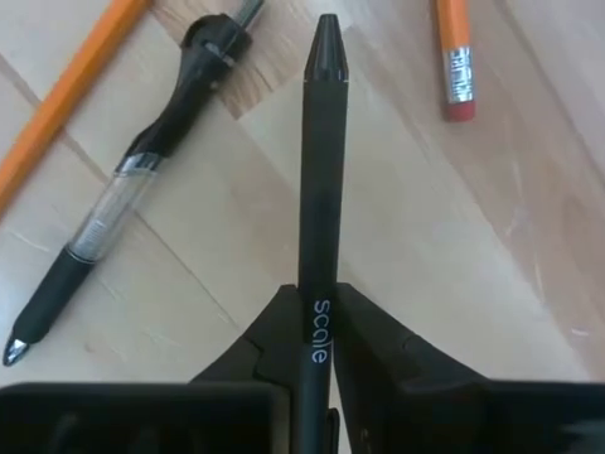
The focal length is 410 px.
1. Is the surface at (325, 385) less than 1.9 inches out from the lens? Answer yes or no.
No
2. Work out how far the surface at (197, 153) is from the camera's viewpoint. Use inches. Just the number.
4.8
3. From the camera, how far is the surface at (577, 275) (inches)? Just the number.
5.4
4. camera to the surface at (185, 220) distance pls
Use inches. Just the number.
5.1
5. Would you say the surface at (599, 288) or the surface at (366, 351) is farther from the camera?
surface at (599, 288)
6. Depth reading at the surface at (23, 288) (inches)? Just the number.
5.2
